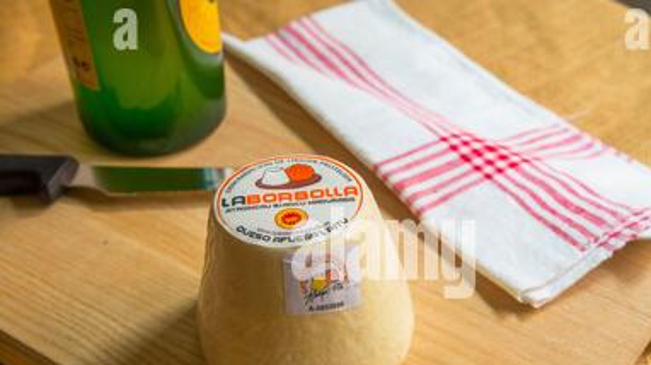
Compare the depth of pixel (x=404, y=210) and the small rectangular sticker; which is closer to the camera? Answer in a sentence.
Measured from the camera, the closer of pixel (x=404, y=210) and the small rectangular sticker is the small rectangular sticker.
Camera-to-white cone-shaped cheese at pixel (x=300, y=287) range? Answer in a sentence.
Along the camera's viewing axis, the white cone-shaped cheese at pixel (x=300, y=287) is 55.8 cm out.
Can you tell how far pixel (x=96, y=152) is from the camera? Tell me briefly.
The range from the camera to pixel (x=96, y=152) is 72.7 cm.
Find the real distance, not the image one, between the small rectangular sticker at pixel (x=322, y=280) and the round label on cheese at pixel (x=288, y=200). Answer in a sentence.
The round label on cheese at pixel (x=288, y=200) lies at a distance from the small rectangular sticker at pixel (x=322, y=280) of about 3.9 cm.
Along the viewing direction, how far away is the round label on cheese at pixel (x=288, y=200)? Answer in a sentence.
In this image, the depth of the round label on cheese at pixel (x=288, y=200) is roughly 57.0 cm.
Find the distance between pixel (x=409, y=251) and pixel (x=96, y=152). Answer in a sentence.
The direct distance between pixel (x=409, y=251) and pixel (x=96, y=152) works out to 18.6 cm.
